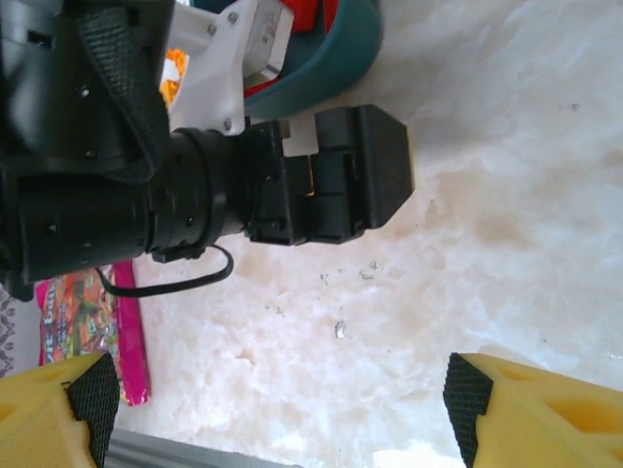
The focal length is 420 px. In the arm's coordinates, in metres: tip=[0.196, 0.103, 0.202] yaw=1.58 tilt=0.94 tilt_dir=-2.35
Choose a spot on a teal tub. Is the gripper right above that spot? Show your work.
Teal tub: at (324, 66)
Spot straight below the gripper: (527, 317)
Gap right in the picture ~ -0.091 m
Gap up in the picture ~ 0.161 m
Picture right, in the arm's axes = (cos(yaw), sin(yaw)) = (cos(1.58), sin(1.58)) = (-0.009, 1.000)
Picture up, in the arm's axes = (-sin(yaw), cos(yaw)) = (-1.000, -0.009)
Move = gap right * picture right + gap up * picture up = -0.091 * (-0.009, 1.000) + 0.161 * (-1.000, -0.009) = (-0.160, -0.092) m
Target = tip + move = (0.196, 0.103) + (-0.160, -0.092) = (0.036, 0.011) m
Distance to move = sqrt((-0.160)**2 + (-0.092)**2) = 0.185 m
Lined up (within 0.02 m)? 0.185 >= 0.02, so no
